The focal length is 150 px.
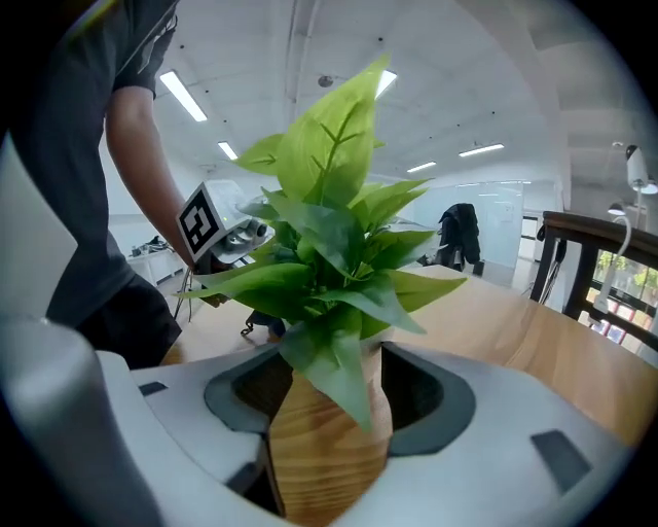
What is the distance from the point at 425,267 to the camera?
1.842 feet

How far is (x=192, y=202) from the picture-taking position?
0.440 feet

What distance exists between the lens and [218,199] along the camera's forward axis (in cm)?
14.6

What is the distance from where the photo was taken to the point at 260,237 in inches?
8.35

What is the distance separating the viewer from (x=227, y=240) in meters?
0.164

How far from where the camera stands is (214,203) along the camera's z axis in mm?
138

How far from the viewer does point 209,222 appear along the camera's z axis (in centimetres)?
14.0
